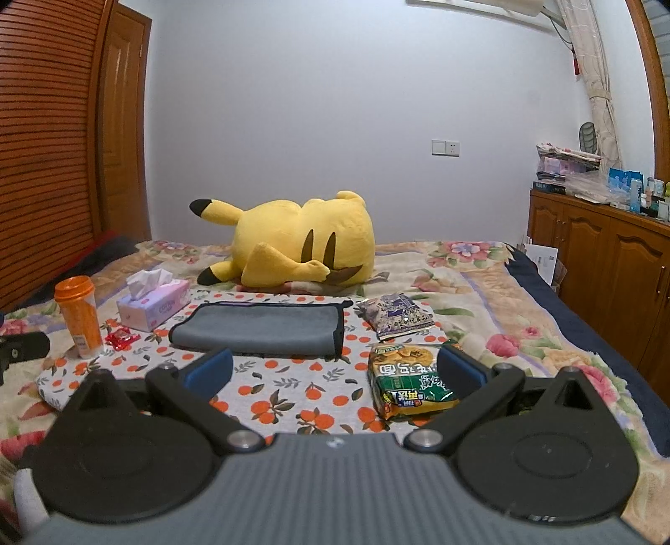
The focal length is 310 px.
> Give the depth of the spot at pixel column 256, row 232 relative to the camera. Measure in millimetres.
768 mm.
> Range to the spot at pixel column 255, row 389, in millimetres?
398 mm.
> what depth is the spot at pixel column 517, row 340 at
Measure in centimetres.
53.6 cm.
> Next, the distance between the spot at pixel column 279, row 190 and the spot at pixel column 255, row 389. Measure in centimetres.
159.2 cm.
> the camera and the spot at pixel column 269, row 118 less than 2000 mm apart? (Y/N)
Y.
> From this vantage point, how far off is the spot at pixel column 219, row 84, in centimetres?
161.2 cm.
